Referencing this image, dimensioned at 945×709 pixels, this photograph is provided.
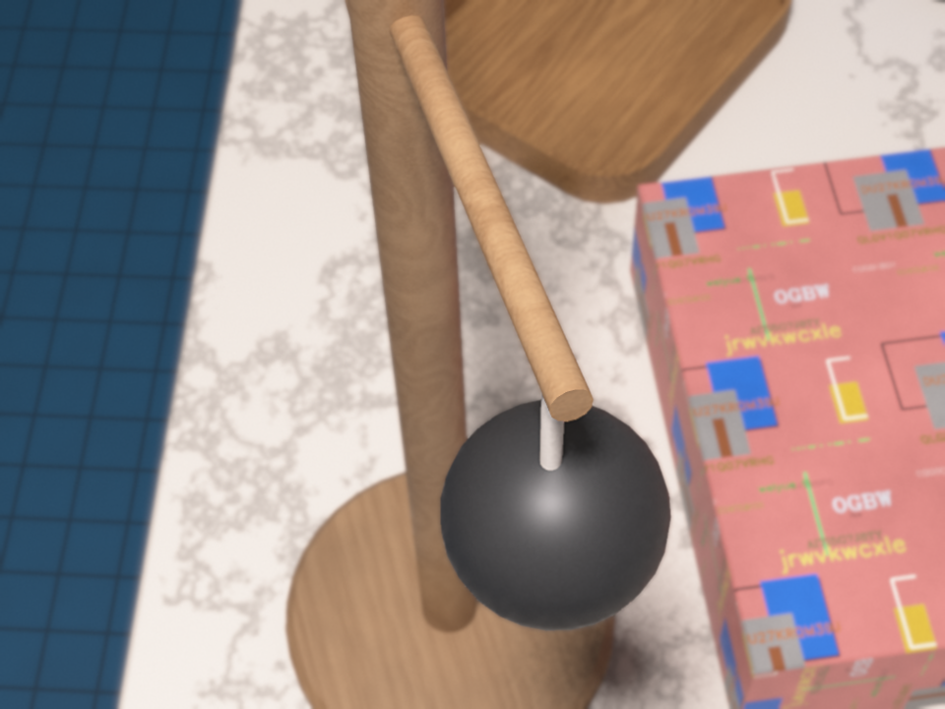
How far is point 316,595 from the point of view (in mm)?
551

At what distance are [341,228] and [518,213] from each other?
0.07 metres

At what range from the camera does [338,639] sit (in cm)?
54.3

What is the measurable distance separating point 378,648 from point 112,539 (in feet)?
2.57

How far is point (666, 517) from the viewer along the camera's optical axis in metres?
0.28

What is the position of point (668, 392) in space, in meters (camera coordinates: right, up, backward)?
(0.067, -0.013, -0.579)

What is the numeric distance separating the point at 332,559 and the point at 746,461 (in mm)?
140

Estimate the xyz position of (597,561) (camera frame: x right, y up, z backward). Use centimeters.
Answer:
(2.0, -3.3, -27.3)

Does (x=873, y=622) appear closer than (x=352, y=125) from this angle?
Yes

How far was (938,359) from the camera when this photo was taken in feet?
1.79

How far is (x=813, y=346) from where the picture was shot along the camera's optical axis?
55.0 cm

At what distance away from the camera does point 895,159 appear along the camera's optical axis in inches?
23.20

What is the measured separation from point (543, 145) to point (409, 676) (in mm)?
227

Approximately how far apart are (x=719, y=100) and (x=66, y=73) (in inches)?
39.16

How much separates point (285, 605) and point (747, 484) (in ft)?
0.51

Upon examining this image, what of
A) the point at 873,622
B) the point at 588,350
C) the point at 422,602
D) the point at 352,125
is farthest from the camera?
the point at 352,125

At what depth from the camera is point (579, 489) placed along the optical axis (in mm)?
272

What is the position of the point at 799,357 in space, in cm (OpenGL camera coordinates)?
(10.6, -0.1, -54.8)

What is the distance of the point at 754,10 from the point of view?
2.282 ft

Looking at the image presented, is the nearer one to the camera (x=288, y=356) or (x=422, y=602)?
(x=422, y=602)

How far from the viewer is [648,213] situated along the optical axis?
22.82 inches

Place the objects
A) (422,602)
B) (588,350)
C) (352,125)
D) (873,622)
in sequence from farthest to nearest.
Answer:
(352,125), (588,350), (422,602), (873,622)

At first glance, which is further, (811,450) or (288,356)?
(288,356)
